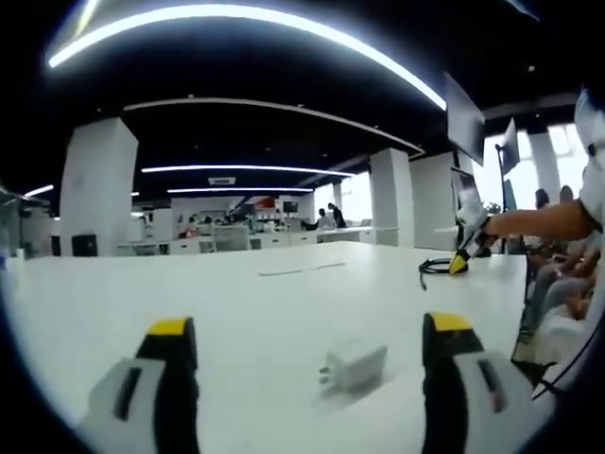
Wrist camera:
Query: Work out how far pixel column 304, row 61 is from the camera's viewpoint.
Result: about 183 cm
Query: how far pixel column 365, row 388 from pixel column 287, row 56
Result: about 269 cm
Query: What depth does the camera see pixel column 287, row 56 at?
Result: about 170 cm
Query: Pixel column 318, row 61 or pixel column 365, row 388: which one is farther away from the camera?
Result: pixel column 318, row 61
